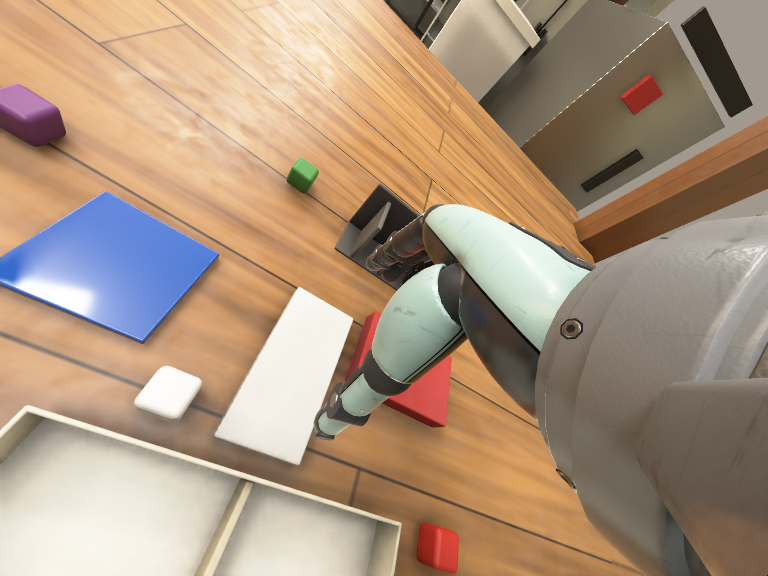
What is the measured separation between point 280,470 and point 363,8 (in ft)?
3.821

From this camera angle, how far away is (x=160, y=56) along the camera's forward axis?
0.338m

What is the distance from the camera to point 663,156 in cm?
130.9

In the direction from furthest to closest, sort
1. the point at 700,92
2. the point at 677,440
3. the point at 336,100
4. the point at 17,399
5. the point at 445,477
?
the point at 700,92 > the point at 336,100 > the point at 445,477 > the point at 17,399 > the point at 677,440

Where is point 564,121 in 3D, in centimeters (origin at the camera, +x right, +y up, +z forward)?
(84.8, 78.2, 129.8)

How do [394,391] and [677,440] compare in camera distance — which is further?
[394,391]

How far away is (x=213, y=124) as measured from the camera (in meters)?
0.340

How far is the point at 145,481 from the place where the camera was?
0.597 ft

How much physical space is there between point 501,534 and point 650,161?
5.826 feet

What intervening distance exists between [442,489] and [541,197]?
1.132 meters

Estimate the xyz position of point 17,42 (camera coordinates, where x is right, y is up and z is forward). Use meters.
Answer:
(-0.337, 0.225, 0.254)

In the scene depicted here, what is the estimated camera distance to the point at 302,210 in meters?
0.364

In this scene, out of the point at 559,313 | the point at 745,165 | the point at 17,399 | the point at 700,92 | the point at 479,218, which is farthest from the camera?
the point at 700,92

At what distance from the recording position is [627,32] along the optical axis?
1182mm

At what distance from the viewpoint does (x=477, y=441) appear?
0.369 meters

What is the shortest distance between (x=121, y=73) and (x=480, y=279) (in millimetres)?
446

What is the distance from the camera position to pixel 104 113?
0.891 ft

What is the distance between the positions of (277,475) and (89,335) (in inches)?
6.94

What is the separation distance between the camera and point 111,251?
222 millimetres

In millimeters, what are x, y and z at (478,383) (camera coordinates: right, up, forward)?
(143, -145, 419)

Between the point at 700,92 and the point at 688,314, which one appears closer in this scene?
the point at 688,314

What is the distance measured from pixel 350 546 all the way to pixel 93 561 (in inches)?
6.61

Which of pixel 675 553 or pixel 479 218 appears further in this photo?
pixel 479 218
